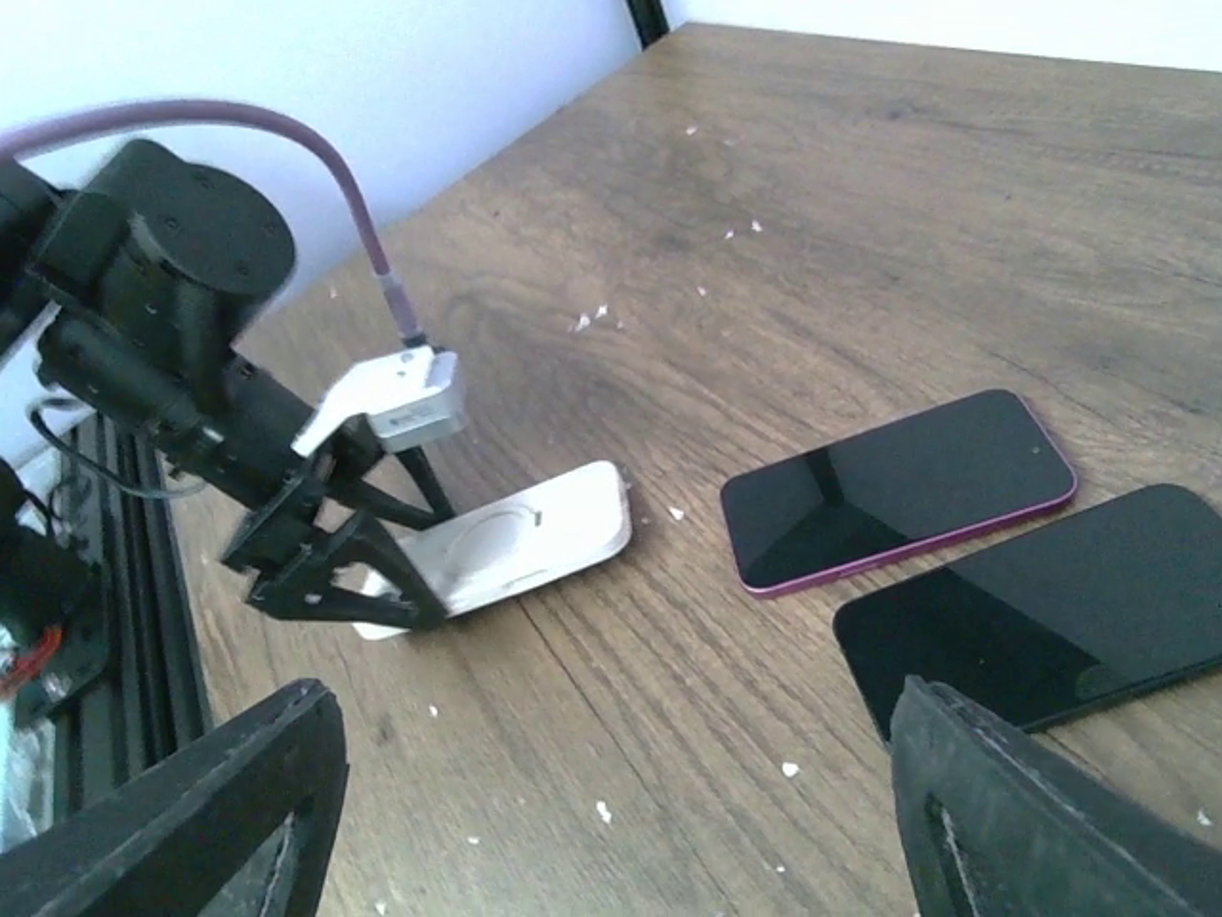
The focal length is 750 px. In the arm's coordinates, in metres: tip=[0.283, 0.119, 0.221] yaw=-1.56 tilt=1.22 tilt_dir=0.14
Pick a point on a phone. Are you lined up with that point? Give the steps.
Phone: pixel (961, 469)
Spot straight below the gripper: below the picture
Offset right in the picture ≈ 0.093 m
Offset up in the picture ≈ 0.186 m
Picture right, in the arm's axes = (cos(yaw), sin(yaw)) = (cos(-1.56), sin(-1.56)) = (0.011, -1.000)
Picture up, in the arm's axes = (-sin(yaw), cos(yaw)) = (1.000, 0.011)
Move = offset right · picture right + offset up · picture up = 0.093 · (0.011, -1.000) + 0.186 · (1.000, 0.011) = (0.187, -0.091) m
New position = tip + move = (0.283, 0.119) + (0.187, -0.091) = (0.470, 0.028) m
Distance to move = √(0.187² + (-0.091)²) = 0.208 m
Lined up (within 0.02 m)? 0.208 ≥ 0.02, so no
